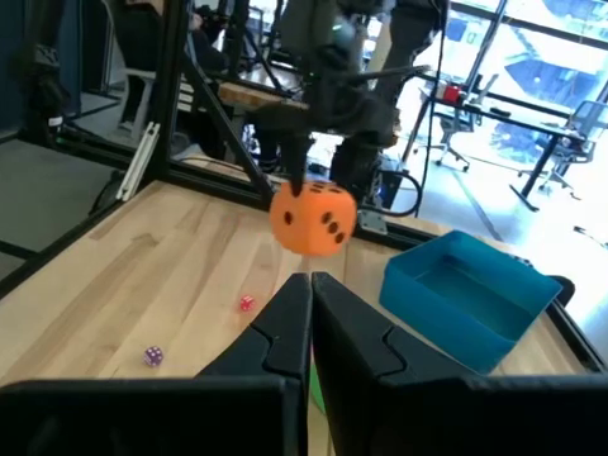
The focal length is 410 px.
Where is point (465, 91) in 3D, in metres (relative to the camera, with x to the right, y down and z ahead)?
(1.680, -1.425, 4.396)

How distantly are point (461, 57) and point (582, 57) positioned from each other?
3.707 ft

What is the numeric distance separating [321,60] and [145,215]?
0.38m

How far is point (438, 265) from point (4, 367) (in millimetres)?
652

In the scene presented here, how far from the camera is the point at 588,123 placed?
14.105 ft

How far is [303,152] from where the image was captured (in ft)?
1.53

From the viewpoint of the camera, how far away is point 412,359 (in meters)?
0.07

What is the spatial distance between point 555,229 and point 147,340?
14.448 ft

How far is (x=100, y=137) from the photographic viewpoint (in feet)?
2.60

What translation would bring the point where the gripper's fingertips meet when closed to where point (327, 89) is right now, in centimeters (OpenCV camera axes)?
(2.1, -16.7, 33.5)

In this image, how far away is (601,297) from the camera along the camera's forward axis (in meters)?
2.95

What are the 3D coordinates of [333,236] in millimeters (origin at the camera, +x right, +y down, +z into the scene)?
(35, 10, 508)

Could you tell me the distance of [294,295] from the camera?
0.293 ft

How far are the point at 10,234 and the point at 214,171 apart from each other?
1562 millimetres

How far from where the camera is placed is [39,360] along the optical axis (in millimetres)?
364

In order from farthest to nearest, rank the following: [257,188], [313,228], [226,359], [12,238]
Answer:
[12,238] > [257,188] > [313,228] > [226,359]

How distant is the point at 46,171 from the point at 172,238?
235.0cm

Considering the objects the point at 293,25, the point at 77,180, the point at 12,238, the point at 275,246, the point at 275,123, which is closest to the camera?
the point at 293,25

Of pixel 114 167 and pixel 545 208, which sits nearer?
pixel 114 167

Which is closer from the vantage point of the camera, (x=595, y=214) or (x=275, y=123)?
(x=275, y=123)

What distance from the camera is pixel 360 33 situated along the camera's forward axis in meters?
0.45

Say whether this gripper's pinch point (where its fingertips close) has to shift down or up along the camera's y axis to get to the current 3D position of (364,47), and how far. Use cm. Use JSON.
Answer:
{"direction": "up", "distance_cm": 22.1}

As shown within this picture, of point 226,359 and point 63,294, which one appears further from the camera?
point 63,294

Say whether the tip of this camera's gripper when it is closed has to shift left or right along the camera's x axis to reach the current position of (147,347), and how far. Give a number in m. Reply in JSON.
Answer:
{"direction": "left", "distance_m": 0.165}

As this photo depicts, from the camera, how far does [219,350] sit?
17.33 inches

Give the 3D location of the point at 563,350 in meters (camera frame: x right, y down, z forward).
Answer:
(0.379, 0.179, 0.626)

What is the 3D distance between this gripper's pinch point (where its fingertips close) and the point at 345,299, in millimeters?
22
